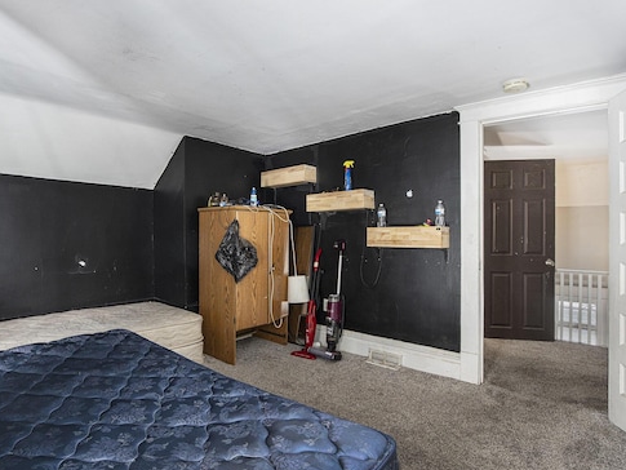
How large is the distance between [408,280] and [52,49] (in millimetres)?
3186

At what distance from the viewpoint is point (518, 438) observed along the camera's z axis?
7.23 ft

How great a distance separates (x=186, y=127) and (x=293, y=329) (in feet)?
8.05

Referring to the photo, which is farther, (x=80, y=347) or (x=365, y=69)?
(x=365, y=69)

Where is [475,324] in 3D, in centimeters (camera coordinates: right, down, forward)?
(133, 75, 304)

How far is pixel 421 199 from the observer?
333 cm

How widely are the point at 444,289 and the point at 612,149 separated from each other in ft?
4.83

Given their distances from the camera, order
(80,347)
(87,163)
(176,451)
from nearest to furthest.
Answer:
(176,451), (80,347), (87,163)

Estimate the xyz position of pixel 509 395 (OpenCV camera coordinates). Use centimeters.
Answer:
(147, 123, 280)

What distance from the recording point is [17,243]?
2.98 meters

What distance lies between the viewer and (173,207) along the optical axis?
3.73 meters

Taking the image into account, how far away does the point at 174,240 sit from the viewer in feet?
12.1

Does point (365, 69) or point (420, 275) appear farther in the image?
point (420, 275)

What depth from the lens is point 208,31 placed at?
1811mm

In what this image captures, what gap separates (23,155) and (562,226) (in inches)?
258

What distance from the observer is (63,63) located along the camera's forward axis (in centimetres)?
203

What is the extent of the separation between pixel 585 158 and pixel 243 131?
178 inches

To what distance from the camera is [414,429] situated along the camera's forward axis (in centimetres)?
224

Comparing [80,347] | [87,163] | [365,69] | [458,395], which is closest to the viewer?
[80,347]

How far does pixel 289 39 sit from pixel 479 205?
204 centimetres

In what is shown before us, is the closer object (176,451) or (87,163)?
(176,451)

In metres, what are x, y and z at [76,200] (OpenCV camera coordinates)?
(-2.45, -0.35, 3.39)

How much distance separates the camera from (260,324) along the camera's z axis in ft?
11.7
